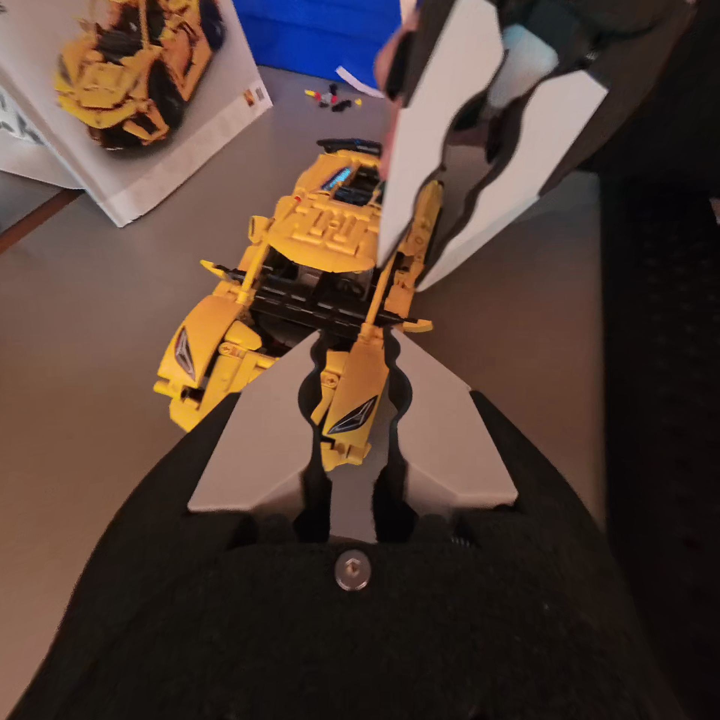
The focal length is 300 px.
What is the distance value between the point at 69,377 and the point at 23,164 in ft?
0.917

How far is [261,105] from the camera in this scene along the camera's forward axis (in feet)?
1.272

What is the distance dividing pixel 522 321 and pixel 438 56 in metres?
0.189

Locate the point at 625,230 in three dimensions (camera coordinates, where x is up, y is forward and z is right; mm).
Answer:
(123, 287, 252)

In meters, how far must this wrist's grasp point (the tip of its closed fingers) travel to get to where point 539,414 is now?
0.149

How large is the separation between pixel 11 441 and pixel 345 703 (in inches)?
10.37

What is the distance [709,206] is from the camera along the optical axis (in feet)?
0.997

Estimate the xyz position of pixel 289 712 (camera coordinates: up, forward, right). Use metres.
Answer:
(-0.043, 0.037, -0.009)

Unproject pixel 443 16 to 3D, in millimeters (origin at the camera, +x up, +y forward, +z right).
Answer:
(128, 113, 31)

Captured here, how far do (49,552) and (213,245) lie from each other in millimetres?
239

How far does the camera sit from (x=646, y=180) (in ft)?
1.075

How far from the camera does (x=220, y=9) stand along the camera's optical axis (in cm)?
31.8

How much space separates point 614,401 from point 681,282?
0.133m

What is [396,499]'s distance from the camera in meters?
0.182

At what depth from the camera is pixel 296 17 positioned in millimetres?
393

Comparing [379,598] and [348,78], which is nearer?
[379,598]

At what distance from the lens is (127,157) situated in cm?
26.4

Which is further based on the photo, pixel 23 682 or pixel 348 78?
pixel 348 78

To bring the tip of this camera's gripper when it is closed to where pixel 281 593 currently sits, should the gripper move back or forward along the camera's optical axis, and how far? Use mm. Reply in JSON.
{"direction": "back", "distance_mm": 106}

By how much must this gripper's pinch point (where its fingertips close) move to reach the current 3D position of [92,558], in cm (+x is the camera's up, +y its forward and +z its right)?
(-5.0, -9.8, -4.8)

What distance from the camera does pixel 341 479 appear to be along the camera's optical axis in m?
0.186

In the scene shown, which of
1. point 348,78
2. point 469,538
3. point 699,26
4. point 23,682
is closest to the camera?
point 469,538

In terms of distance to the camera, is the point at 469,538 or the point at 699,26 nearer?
the point at 469,538

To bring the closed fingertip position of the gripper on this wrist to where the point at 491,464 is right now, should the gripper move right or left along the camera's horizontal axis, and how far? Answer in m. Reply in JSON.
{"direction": "right", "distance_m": 0.031}

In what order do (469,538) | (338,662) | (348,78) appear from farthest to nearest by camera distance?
(348,78) > (469,538) > (338,662)

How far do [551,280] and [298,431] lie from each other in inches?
11.20

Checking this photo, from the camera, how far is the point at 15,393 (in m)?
0.203
